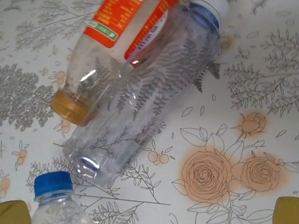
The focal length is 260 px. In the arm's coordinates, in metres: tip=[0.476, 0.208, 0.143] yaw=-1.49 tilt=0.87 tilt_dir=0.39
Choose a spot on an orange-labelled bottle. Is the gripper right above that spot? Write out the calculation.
Orange-labelled bottle: pixel (127, 5)
Going straight down, the gripper lands at: (204, 212)
Offset right in the picture ≈ -0.037 m
Offset up in the picture ≈ 0.162 m
Picture right, in the arm's axes = (cos(yaw), sin(yaw)) = (cos(-1.49), sin(-1.49)) = (0.081, -0.997)
Picture up, in the arm's axes = (-sin(yaw), cos(yaw)) = (0.997, 0.081)
Move = offset right × picture right + offset up × picture up = -0.037 × (0.081, -0.997) + 0.162 × (0.997, 0.081) = (0.159, 0.050) m
Target = tip + move = (0.476, 0.208) + (0.159, 0.050) = (0.635, 0.258) m
Distance to move = √(0.159² + 0.050²) = 0.167 m
Lined up (within 0.02 m)? 0.167 ≥ 0.02, so no
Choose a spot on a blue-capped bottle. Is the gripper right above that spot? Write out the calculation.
Blue-capped bottle: pixel (57, 218)
Going straight down, the gripper lands at: (204, 212)
Offset right in the picture ≈ -0.111 m
Offset up in the picture ≈ -0.003 m
Picture right, in the arm's axes = (cos(yaw), sin(yaw)) = (cos(-1.49), sin(-1.49)) = (0.081, -0.997)
Picture up, in the arm's axes = (-sin(yaw), cos(yaw)) = (0.997, 0.081)
Move = offset right × picture right + offset up × picture up = -0.111 × (0.081, -0.997) + (-0.003) × (0.997, 0.081) = (-0.012, 0.110) m
Target = tip + move = (0.476, 0.208) + (-0.012, 0.110) = (0.464, 0.318) m
Distance to move = √((-0.012)² + 0.110²) = 0.111 m
Lined up (within 0.02 m)? 0.111 ≥ 0.02, so no
